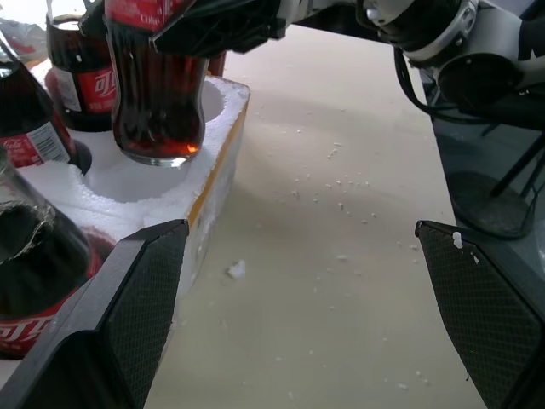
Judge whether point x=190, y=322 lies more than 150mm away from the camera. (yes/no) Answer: Yes.
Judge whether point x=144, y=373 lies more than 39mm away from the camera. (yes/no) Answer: Yes.
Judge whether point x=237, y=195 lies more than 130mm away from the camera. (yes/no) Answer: Yes.
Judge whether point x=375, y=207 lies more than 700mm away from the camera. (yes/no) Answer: No.
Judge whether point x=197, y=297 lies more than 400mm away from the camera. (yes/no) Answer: No.
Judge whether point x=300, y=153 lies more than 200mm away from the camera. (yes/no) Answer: Yes.
